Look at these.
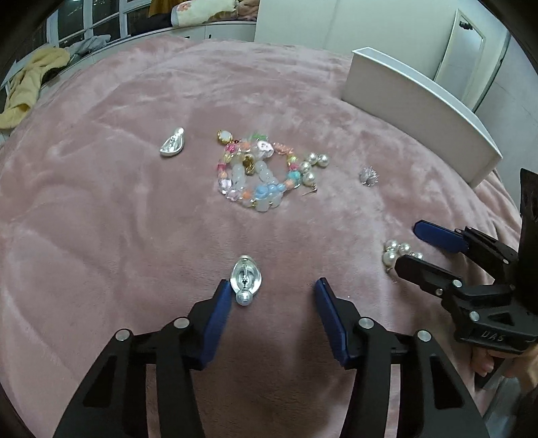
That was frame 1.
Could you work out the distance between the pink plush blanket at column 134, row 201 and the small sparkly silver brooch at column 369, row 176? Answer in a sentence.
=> It comes to 0.207 meters.
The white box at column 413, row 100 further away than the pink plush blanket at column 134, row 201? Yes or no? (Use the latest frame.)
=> Yes.
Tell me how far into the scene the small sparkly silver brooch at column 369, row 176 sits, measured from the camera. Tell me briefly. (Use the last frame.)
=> Roughly 0.184 meters from the viewpoint.
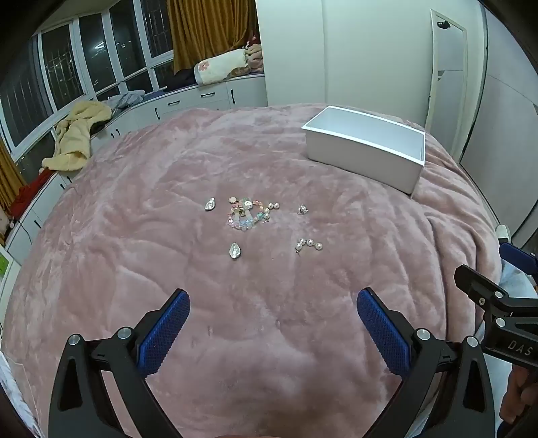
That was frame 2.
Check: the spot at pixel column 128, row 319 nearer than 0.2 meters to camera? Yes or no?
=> No.
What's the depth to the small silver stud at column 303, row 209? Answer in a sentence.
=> It's roughly 0.398 meters from the lens.
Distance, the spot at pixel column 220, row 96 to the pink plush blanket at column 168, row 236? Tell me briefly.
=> Roughly 1.576 meters in a straight line.
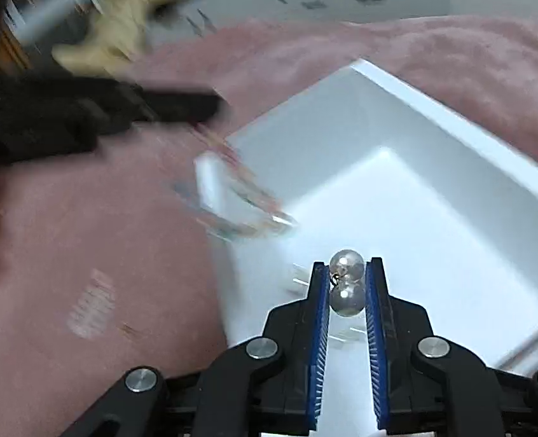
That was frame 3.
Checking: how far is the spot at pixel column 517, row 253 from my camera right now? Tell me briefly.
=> About 0.213 meters.
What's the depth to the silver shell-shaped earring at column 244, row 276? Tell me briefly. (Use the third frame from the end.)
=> Somewhere near 0.114 meters.
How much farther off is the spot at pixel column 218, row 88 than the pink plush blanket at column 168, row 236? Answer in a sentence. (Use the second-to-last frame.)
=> My estimate is 1.003 meters.
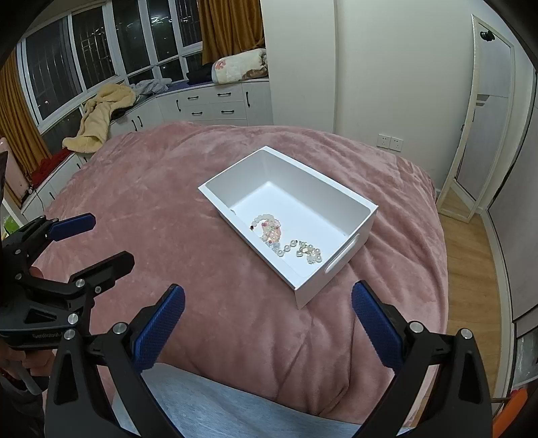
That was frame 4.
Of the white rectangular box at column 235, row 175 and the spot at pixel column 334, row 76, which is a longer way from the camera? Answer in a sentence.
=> The spot at pixel column 334, row 76 is farther.
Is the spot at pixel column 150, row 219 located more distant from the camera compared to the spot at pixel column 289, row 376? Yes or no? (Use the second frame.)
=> Yes.
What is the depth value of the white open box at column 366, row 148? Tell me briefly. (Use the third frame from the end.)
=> About 0.379 meters.
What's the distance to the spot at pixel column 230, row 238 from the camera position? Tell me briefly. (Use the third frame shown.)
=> About 0.264 meters.
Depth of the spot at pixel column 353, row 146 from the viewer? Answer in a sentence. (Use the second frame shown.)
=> The depth is 0.397 meters.
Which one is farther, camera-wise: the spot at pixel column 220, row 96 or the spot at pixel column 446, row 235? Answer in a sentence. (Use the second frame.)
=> The spot at pixel column 220, row 96 is the farther one.
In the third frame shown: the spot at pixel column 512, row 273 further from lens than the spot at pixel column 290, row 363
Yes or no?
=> Yes.
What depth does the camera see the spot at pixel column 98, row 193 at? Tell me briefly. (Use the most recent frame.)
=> 0.524 meters from the camera.
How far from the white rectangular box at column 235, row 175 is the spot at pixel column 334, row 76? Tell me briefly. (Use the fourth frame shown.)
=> Just about 0.875 meters.
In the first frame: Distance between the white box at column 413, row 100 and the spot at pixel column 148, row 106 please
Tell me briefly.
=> Approximately 0.354 meters.
